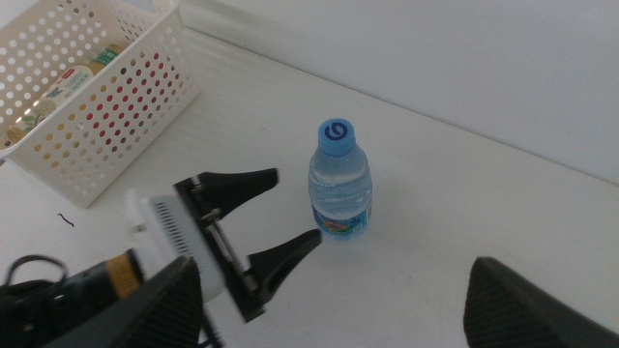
Operator: Say whether the bottle located at x=339, y=184 is located less than 600mm from the camera that shot this. Yes or no?
Robot: yes
Operator: Which sits closer to the camera, the point at x=565, y=61 or the point at x=375, y=139, in this frame? Use a full sentence.
Robot: From the camera's viewpoint, the closer of the point at x=565, y=61 and the point at x=375, y=139 is the point at x=565, y=61.
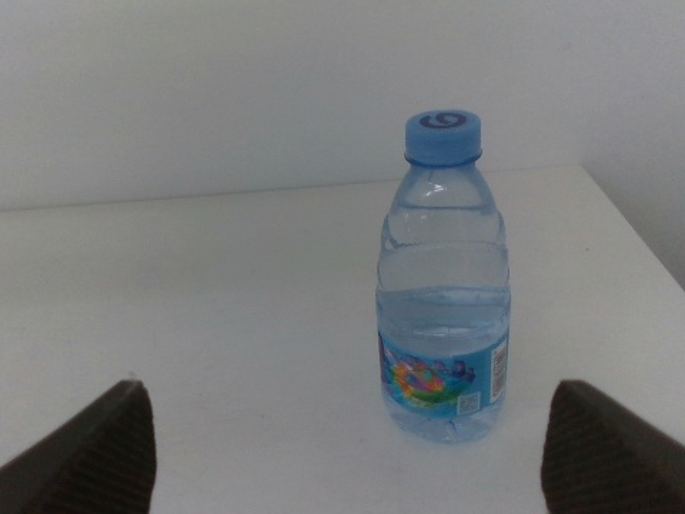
Operator: Say whether the point at x=572, y=97 is located less than 300mm from the camera that shot this. Yes or no?
Robot: no
Operator: Which sits closer to the camera, the point at x=483, y=370 or the point at x=106, y=210, in this frame? Use a full sentence.
Robot: From the camera's viewpoint, the closer of the point at x=483, y=370 and the point at x=106, y=210 is the point at x=483, y=370.
